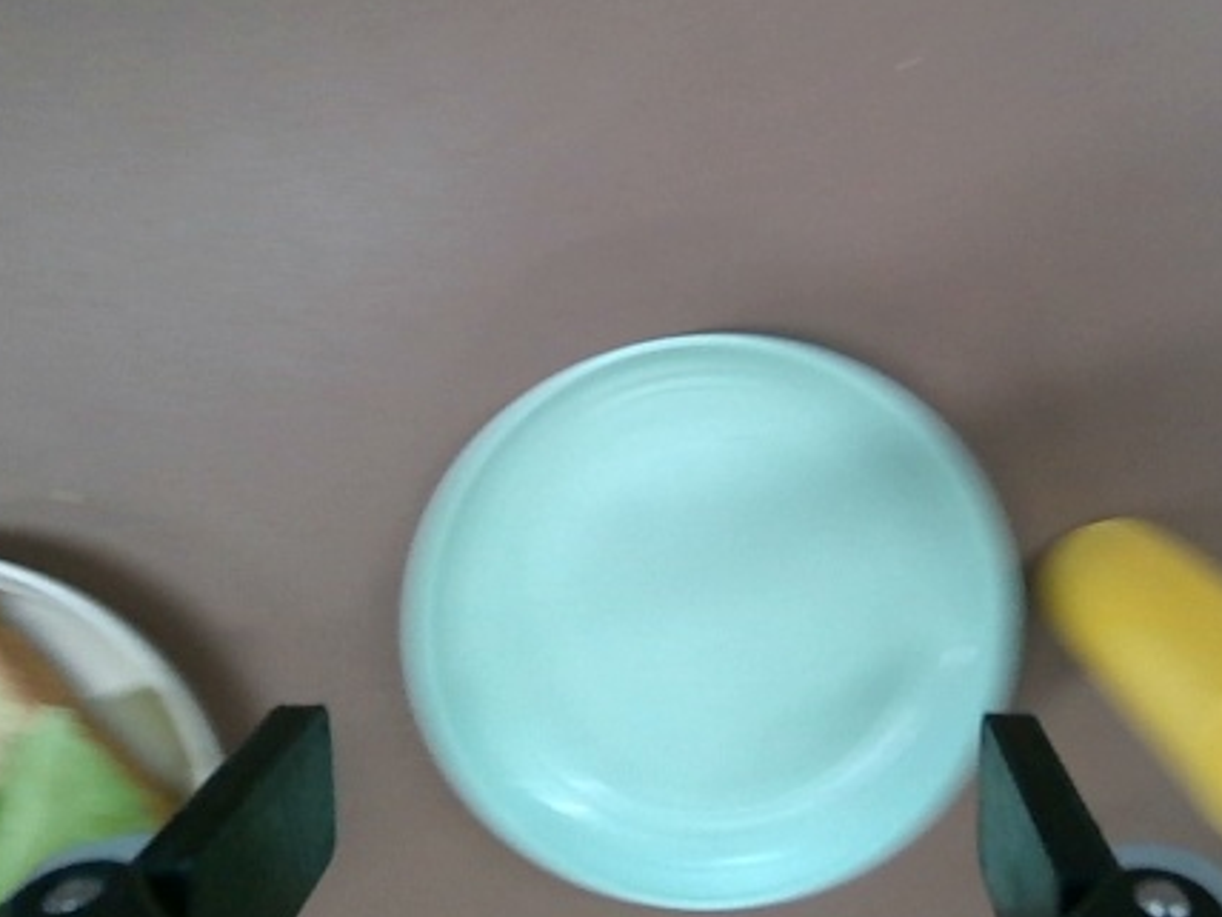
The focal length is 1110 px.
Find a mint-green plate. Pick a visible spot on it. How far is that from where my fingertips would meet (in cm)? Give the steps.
Where the fingertips would meet: pixel (668, 738), depth ~ 16.4 cm
Mint-green plate: pixel (712, 581), depth ~ 38.4 cm
Forward = object depth - fingertip depth = 38.4 - 16.4 = 22.0 cm
Right of the fingertips ~ 0.1 cm
Down from the fingertips ~ 2.5 cm
Distance = sqrt(forward**2 + right**2 + down**2) = sqrt(22.0**2 + 0.1**2 + 2.5**2) = 22.1 cm
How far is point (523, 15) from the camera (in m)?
0.367
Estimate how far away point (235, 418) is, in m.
0.378
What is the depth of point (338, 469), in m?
0.381
